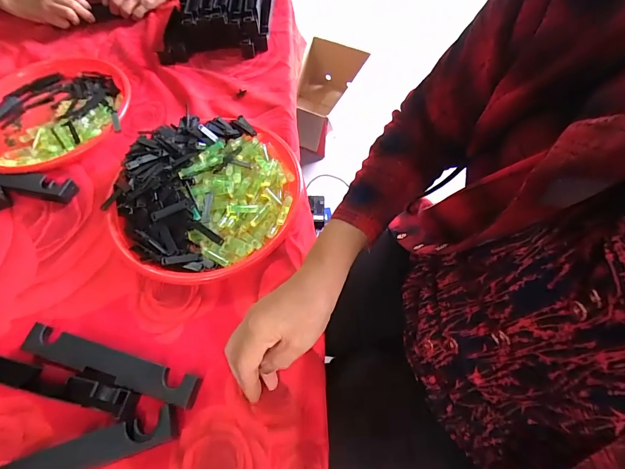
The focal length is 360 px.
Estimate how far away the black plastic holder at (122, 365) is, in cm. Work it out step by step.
Endpoints: (26, 337), (196, 395)
Real span ≈ 18.9 cm
Apparent span = sqrt((196 - 26)^2 + (395 - 337)^2) = 180 px
Depth = focal length * real span / apparent span = 360 * 18.9 / 180 = 37.8 cm
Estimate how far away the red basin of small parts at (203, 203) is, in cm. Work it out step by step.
Endpoints: (102, 204), (298, 203)
Real span ≈ 25.9 cm
Apparent span = sqrt((298 - 102)^2 + (204 - 203)^2) = 196 px
Depth = focal length * real span / apparent span = 360 * 25.9 / 196 = 47.6 cm
